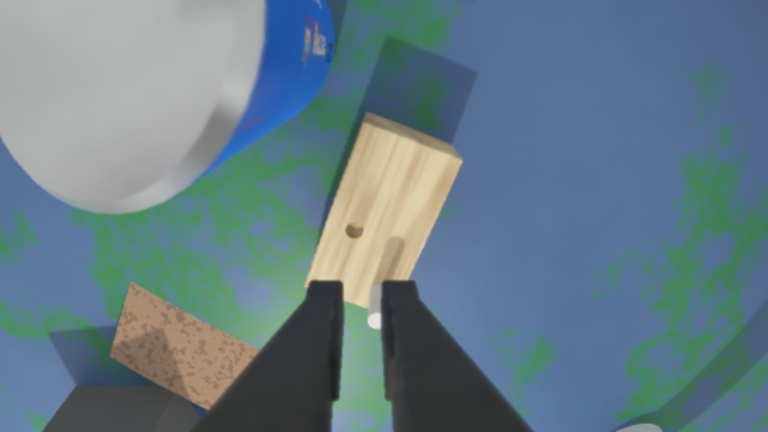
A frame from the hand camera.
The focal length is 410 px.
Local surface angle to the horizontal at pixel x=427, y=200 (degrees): 0°
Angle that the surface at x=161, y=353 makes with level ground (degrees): 12°
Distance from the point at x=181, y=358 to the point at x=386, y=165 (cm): 17 cm
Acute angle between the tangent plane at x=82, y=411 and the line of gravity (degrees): 0°
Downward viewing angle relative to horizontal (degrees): 69°
